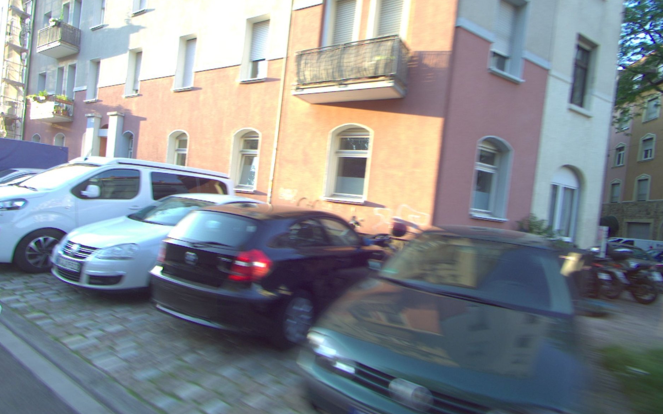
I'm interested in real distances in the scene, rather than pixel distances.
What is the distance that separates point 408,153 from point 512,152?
302 cm

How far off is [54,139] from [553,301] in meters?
24.4

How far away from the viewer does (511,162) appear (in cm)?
930

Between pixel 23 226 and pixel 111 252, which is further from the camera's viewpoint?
pixel 23 226

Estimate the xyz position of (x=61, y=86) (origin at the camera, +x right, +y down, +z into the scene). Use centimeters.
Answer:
(-1531, -660, 1997)

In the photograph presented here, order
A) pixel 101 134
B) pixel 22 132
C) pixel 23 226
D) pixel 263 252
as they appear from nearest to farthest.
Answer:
pixel 263 252 → pixel 23 226 → pixel 101 134 → pixel 22 132

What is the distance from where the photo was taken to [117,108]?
16048mm

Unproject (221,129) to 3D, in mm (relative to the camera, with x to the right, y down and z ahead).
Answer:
(-3865, -2604, 12305)

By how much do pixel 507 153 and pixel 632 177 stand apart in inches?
1222

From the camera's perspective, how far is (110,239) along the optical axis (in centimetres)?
451

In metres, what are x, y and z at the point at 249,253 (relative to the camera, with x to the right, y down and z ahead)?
(-0.75, 0.41, 3.21)

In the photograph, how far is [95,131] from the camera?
16.7 metres

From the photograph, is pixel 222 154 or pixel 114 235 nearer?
pixel 114 235

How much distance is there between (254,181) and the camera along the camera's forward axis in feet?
39.8

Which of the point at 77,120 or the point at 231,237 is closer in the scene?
the point at 231,237

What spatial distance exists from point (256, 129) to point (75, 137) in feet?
42.0

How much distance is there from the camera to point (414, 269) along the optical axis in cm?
322

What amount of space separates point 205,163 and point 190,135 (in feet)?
4.53

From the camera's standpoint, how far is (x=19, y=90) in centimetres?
2249

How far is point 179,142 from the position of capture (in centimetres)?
1435

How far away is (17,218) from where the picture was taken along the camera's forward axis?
5.12m

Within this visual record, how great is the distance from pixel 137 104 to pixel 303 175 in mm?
9643

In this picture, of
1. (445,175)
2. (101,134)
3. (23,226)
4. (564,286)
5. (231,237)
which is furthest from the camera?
(101,134)
